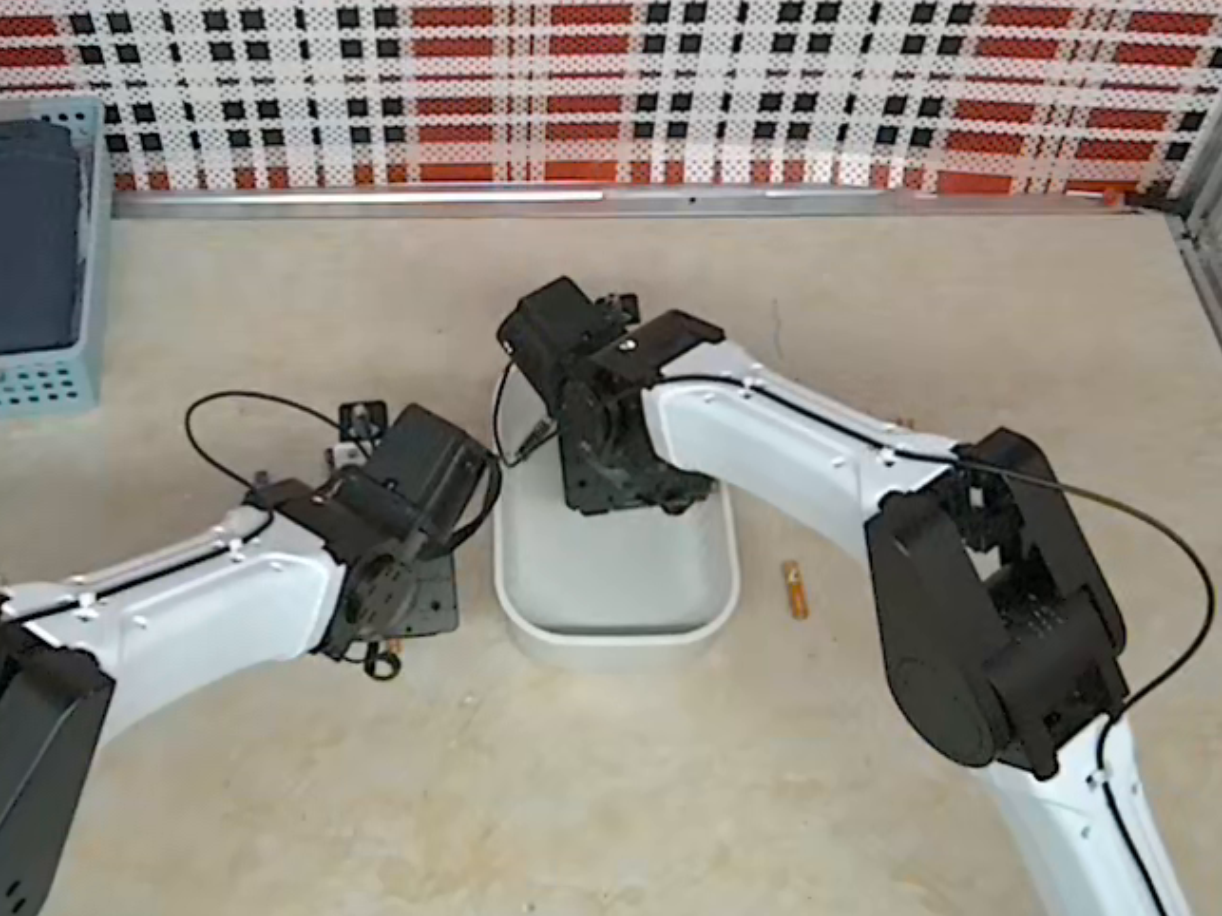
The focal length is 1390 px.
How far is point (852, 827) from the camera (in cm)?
88.9
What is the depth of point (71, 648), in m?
0.510
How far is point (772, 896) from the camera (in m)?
0.860
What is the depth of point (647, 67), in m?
1.201
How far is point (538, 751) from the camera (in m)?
0.912
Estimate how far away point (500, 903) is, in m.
0.857
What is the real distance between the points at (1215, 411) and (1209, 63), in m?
0.300
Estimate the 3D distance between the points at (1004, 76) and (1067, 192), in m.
0.144
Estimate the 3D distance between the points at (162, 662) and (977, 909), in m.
0.572
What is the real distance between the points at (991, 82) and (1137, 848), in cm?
74.3
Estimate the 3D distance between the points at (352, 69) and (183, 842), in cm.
63.9
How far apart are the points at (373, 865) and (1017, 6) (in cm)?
83.0
